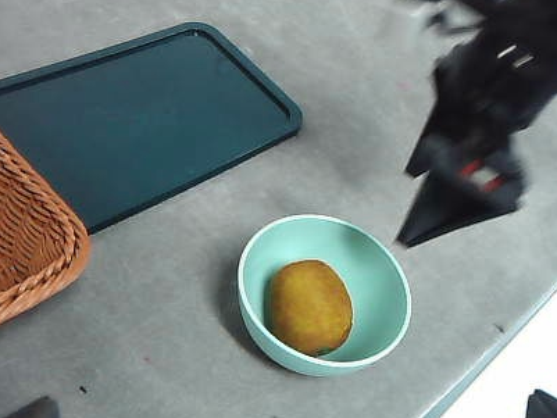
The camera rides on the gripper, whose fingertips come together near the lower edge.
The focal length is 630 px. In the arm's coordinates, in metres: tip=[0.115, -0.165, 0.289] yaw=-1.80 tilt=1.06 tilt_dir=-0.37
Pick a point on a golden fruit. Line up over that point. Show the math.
Golden fruit: at (309, 307)
Going straight down, the gripper lands: below the image
Offset right in the image ~ 0.064 m
Offset up in the image ~ 0.184 m
Image right, in the arm's axes = (cos(yaw), sin(yaw)) = (cos(-1.80), sin(-1.80)) = (-0.227, -0.974)
Image up, in the arm's axes = (-sin(yaw), cos(yaw)) = (0.974, -0.227)
Move = offset right * image right + offset up * image up = 0.064 * (-0.227, -0.974) + 0.184 * (0.974, -0.227) = (0.165, -0.104) m
Target = tip + move = (0.115, -0.165) + (0.165, -0.104) = (0.280, -0.269) m
Length of the move = sqrt(0.165**2 + (-0.104)**2) = 0.195 m
Lined up before moving (within 0.02 m)? 0.195 >= 0.02, so no
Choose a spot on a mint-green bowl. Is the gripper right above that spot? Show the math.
Mint-green bowl: at (385, 263)
Going straight down, the gripper lands: below the image
Offset right in the image ~ 0.120 m
Offset up in the image ~ 0.227 m
Image right, in the arm's axes = (cos(yaw), sin(yaw)) = (cos(-1.80), sin(-1.80)) = (-0.227, -0.974)
Image up, in the arm's axes = (-sin(yaw), cos(yaw)) = (0.974, -0.227)
Move = offset right * image right + offset up * image up = 0.120 * (-0.227, -0.974) + 0.227 * (0.974, -0.227) = (0.194, -0.168) m
Target = tip + move = (0.115, -0.165) + (0.194, -0.168) = (0.309, -0.333) m
Length of the move = sqrt(0.194**2 + (-0.168)**2) = 0.257 m
Lined up (within 0.02 m)? 0.257 >= 0.02, so no
